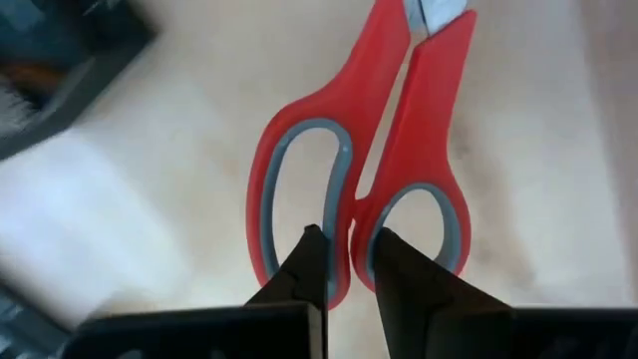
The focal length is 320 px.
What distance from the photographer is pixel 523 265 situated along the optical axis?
0.161 metres

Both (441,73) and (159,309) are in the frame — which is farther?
(159,309)

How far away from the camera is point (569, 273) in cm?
15.7

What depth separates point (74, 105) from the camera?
170mm

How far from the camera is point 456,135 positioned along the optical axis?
0.438 feet

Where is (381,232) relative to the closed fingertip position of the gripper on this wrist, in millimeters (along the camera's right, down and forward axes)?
(8, -4, -11)

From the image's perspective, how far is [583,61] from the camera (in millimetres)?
107

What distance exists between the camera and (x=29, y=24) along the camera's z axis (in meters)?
0.142

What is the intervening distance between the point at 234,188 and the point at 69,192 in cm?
14.7

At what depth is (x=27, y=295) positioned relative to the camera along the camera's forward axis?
1.241 ft

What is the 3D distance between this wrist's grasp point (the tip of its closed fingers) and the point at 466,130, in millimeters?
67

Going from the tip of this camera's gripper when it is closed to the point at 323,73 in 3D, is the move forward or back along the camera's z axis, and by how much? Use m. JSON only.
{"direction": "forward", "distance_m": 0.025}

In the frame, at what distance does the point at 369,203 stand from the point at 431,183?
23mm

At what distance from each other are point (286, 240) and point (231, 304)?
10.4 centimetres

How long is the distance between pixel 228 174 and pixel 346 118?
0.110 metres

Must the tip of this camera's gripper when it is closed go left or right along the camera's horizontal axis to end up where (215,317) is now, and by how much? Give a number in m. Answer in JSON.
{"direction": "left", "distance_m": 0.022}

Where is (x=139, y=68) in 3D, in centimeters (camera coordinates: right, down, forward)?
(-9.0, -5.7, 15.8)

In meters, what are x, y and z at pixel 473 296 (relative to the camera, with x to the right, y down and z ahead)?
(0.029, 0.022, 0.061)

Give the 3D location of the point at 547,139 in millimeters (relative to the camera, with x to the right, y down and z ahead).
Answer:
(88, -17, 124)

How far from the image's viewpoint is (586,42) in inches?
4.10

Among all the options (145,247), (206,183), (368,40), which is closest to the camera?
(368,40)

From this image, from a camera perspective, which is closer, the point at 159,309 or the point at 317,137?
the point at 317,137

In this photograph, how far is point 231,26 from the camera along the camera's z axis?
134 millimetres

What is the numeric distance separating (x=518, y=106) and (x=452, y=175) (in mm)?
43

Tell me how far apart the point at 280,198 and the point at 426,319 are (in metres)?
0.130

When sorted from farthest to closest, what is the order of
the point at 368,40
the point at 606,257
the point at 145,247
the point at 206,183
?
the point at 145,247
the point at 206,183
the point at 606,257
the point at 368,40

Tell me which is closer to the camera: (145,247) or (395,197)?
(395,197)
